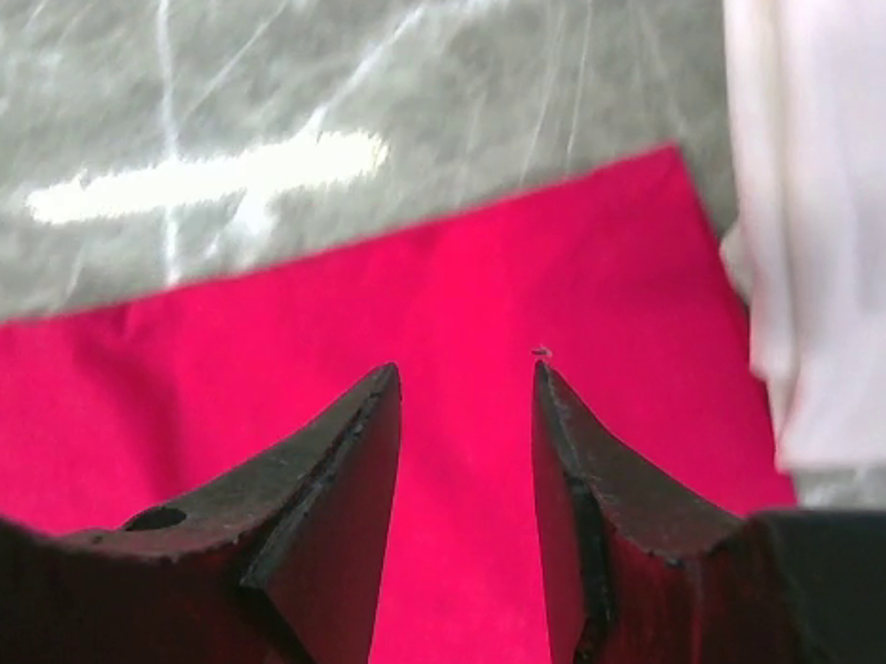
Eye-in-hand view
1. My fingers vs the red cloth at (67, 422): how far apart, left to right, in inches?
Left 5 inches
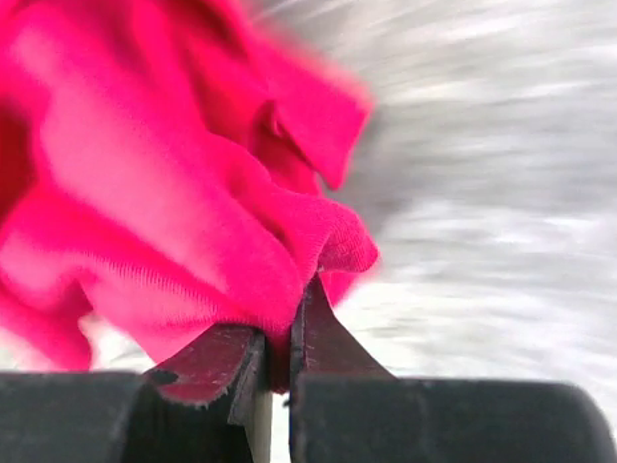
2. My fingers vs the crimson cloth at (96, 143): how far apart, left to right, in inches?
Left 2 inches
